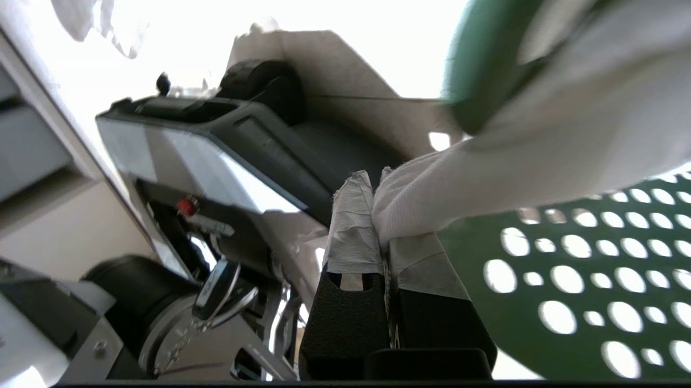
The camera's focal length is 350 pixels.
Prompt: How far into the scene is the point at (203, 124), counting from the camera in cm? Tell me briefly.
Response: Its depth is about 36.0 cm.

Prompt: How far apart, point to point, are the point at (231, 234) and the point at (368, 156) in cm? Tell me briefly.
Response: I'd say 22.5 cm.

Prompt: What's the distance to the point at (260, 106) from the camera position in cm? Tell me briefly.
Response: The camera is 39.8 cm from the point at (260, 106).

